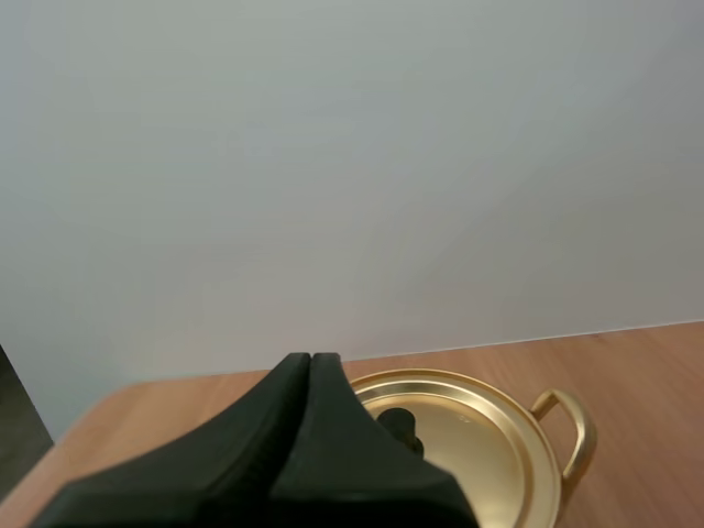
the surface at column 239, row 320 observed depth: 45.4 cm.
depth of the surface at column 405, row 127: 36.5 cm.
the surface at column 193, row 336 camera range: 46.4 cm.
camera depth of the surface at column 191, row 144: 37.5 cm.
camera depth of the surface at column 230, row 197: 39.6 cm.
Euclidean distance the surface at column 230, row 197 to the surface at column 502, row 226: 25.5 cm.
